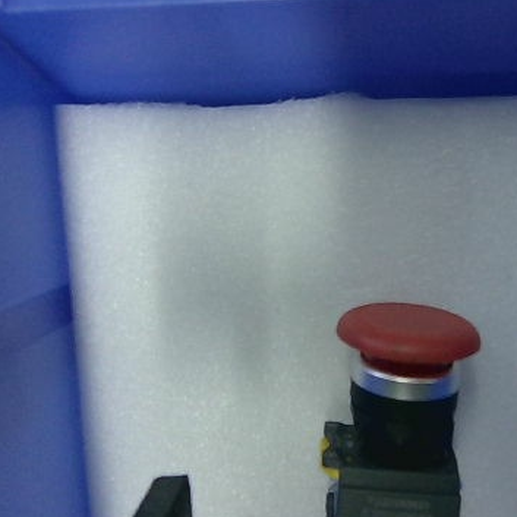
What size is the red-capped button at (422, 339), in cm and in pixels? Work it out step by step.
Physical size ≈ 3.6 cm
Endpoints: (341, 339), (479, 339)
Size in pixels = 479 − 341 = 138 px
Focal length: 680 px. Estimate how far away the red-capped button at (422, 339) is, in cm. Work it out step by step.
Depth = focal length × physical size / size in pixels = 680 × 3.6 / 138 = 17.7 cm
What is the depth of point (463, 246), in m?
0.200
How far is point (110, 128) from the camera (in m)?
0.196
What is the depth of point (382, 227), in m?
0.200
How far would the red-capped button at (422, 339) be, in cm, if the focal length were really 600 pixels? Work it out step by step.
Depth = focal length × physical size / size in pixels = 600 × 3.6 / 138 = 15.7 cm
